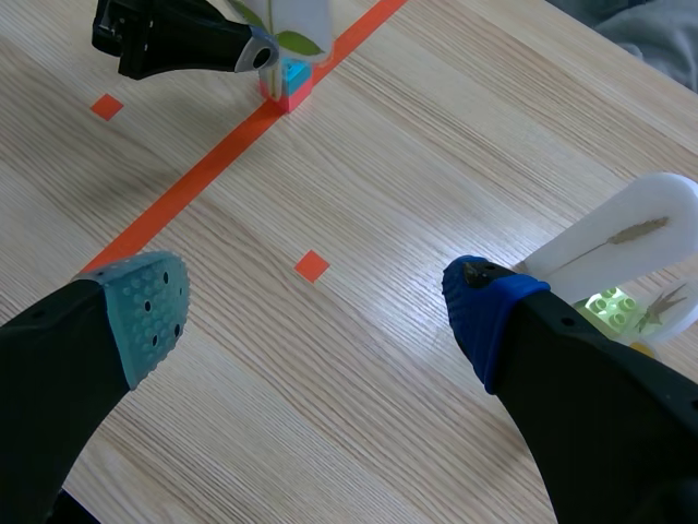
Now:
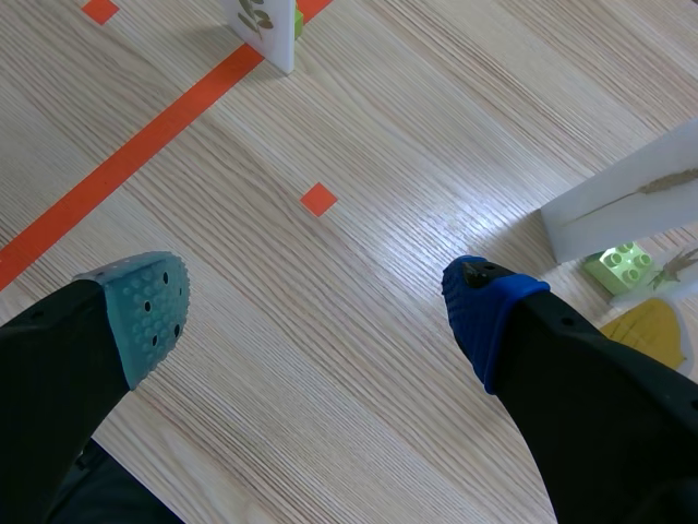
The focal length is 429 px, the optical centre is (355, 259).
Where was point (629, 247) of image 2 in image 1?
[613, 292]
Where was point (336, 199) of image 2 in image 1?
[328, 264]
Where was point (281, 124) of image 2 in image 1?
[274, 199]
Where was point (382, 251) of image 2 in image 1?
[375, 312]
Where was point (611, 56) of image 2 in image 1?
[576, 114]
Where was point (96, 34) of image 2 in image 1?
[103, 129]
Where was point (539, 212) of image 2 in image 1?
[523, 263]
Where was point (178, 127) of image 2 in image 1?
[177, 207]
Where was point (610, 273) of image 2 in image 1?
[597, 318]
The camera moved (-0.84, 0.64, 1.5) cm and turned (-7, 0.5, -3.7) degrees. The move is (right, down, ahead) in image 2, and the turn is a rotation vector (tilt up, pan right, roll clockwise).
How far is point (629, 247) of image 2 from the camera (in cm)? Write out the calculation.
In image 1: (613, 292)
Lens distortion: small
Without the rotation = (613, 292) rotated by (7, -0.5, 3.7) degrees = (606, 256)
Shift in x = 606 - 629 = -23 px
Pixels from centre = 606 - 355 = 251 px
Depth = (focal length * move right - pixels from centre * move ahead) / shift = (429 * (-0.84) - 251 * 1.5) / (-23) = (-360.36 - 376.5) / (-23) = -736.86 / (-23) = 32.0 cm
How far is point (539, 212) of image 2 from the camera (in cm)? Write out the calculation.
In image 1: (523, 263)
Lens distortion: small
Without the rotation = (523, 263) rotated by (7, -0.5, 3.7) degrees = (521, 221)
Shift in x = 521 - 539 = -18 px
Pixels from centre = 521 - 355 = 166 px
Depth = (focal length * move right - pixels from centre * move ahead) / shift = (429 * (-0.84) - 166 * 1.5) / (-18) = (-360.36 - 249) / (-18) = -609.36 / (-18) = 33.9 cm
